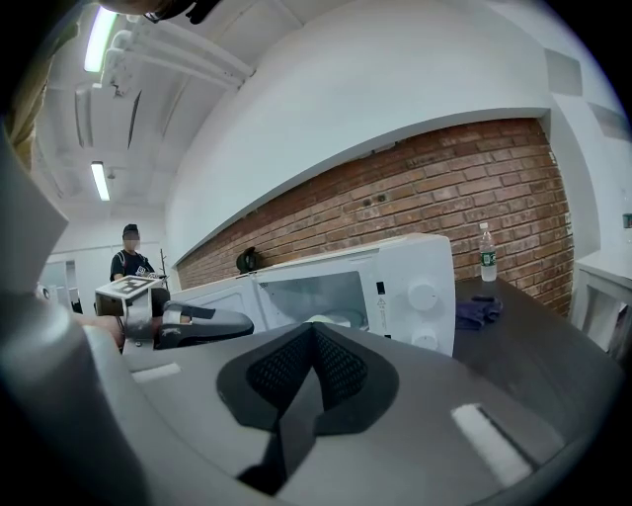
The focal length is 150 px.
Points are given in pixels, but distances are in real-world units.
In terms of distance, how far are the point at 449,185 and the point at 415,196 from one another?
168mm

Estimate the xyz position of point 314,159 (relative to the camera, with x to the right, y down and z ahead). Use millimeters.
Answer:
(-11, -439, 650)

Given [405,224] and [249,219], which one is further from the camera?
[249,219]

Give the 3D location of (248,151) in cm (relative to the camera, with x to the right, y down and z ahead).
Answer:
(-48.2, -70.1, 88.3)

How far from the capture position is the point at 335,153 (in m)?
0.597

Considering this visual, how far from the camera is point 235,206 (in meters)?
1.007

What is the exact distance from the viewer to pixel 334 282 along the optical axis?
56.7cm

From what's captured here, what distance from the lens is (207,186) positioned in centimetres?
124.3

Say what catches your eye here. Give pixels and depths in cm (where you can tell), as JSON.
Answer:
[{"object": "microwave", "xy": [415, 287], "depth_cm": 17.2}, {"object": "dish", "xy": [327, 319]}, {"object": "person", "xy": [129, 258]}, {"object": "brick wall", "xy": [426, 199], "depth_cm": 55.1}]

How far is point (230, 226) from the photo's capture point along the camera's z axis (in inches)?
50.83

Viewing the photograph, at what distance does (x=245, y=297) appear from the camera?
358mm

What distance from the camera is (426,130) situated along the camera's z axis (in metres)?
0.449

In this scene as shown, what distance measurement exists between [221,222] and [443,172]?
4.980 feet

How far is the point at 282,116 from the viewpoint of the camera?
2.318 feet

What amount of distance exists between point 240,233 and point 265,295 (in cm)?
100.6

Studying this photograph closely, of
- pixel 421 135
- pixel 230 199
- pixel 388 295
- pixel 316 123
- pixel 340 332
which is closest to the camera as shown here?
pixel 340 332

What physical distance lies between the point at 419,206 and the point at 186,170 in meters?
2.838
